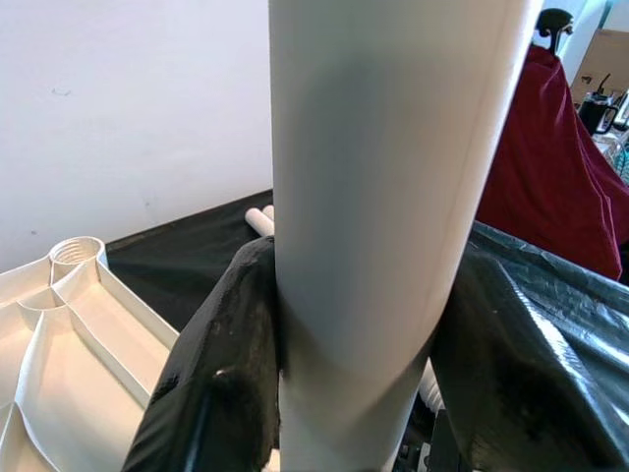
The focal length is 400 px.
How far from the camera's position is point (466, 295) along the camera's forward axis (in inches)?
2.66

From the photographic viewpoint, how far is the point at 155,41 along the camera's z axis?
546 mm

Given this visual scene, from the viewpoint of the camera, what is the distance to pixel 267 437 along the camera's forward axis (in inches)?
2.60

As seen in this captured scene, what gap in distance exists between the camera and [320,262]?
0.203ft

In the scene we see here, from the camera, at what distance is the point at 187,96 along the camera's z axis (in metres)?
0.61

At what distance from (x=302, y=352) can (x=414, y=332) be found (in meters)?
0.02

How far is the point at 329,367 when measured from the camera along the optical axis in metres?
0.07

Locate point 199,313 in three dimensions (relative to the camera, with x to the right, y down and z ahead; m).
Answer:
(-0.021, 0.013, 0.069)

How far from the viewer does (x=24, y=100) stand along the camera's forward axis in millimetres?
460

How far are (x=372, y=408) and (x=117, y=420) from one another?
0.31 meters

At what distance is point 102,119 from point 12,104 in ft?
0.33

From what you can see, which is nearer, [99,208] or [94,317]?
[94,317]

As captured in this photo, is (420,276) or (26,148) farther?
(26,148)

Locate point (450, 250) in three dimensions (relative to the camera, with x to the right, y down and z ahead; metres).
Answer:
(0.020, 0.002, 0.062)

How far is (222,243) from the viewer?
57.7 centimetres

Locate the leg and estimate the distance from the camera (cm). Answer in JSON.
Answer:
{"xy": [383, 197], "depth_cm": 5.6}

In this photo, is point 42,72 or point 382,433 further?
point 42,72

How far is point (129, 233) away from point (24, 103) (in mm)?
223
